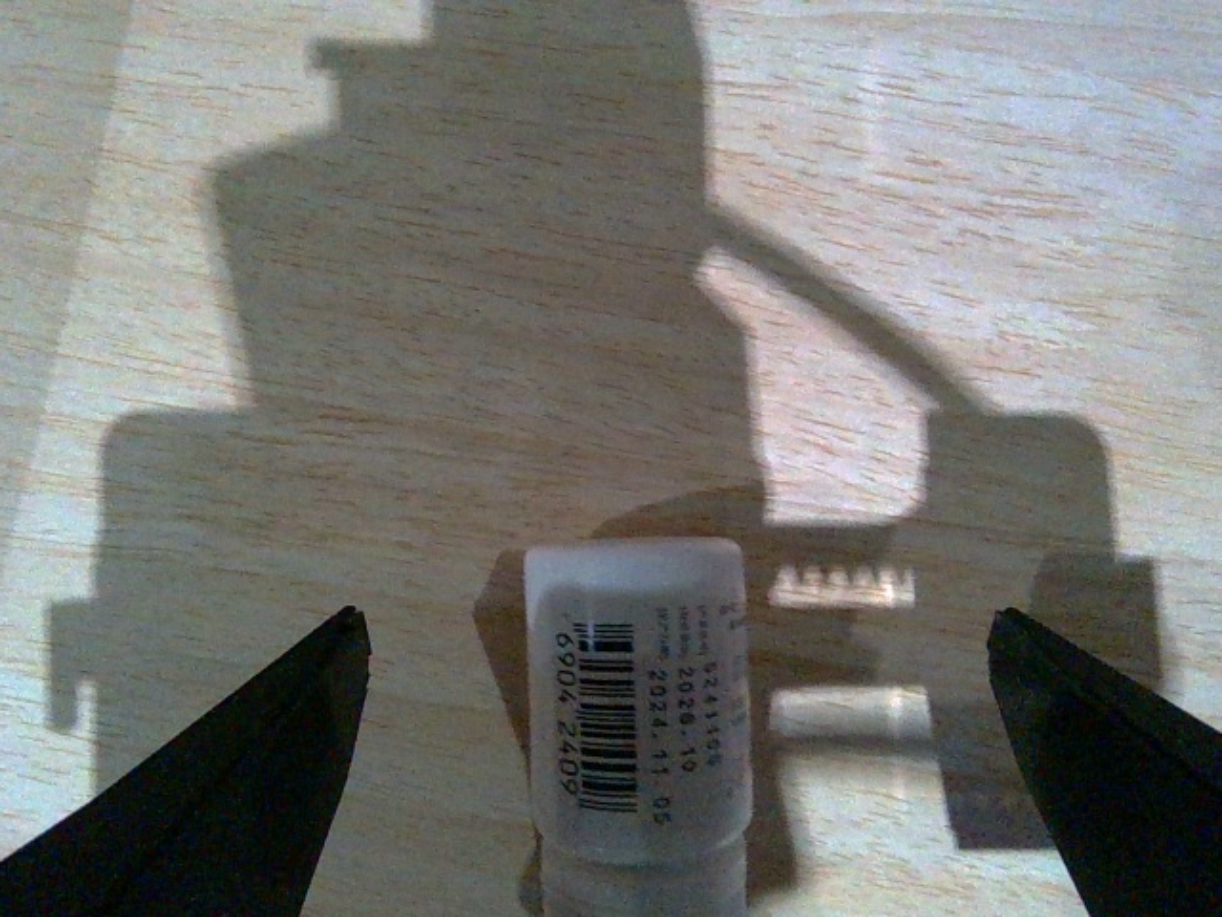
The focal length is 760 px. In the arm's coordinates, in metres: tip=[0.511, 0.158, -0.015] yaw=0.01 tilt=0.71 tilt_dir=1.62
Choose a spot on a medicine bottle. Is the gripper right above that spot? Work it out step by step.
Medicine bottle: pixel (634, 717)
Where the gripper would land: (671, 638)
Gap right in the image: about -0.005 m
Gap up in the image: about -0.008 m
Image right, in the arm's axes = (cos(yaw), sin(yaw)) = (cos(0.01), sin(0.01)) = (1.000, 0.010)
Image up, in the arm's axes = (-sin(yaw), cos(yaw)) = (-0.010, 1.000)
Move = gap right * image right + gap up * image up = -0.005 * (1.000, 0.010) + (-0.008) * (-0.010, 1.000) = (-0.005, -0.008) m
Goal = tip + move = (0.511, 0.158) + (-0.005, -0.008) = (0.506, 0.150) m
Length of the move = sqrt((-0.005)^2 + (-0.008)^2) = 0.009 m
Lined up (within 0.02 m)? 0.009 < 0.02, so yes
